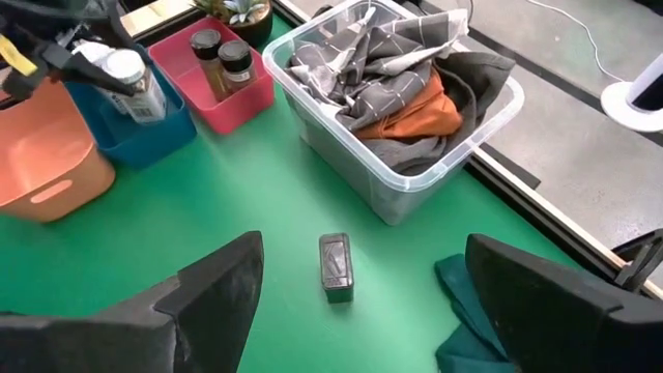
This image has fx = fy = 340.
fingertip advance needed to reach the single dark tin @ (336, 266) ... 19.2 cm.
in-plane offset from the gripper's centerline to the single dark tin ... 1.0 cm to the left, 13.5 cm down.
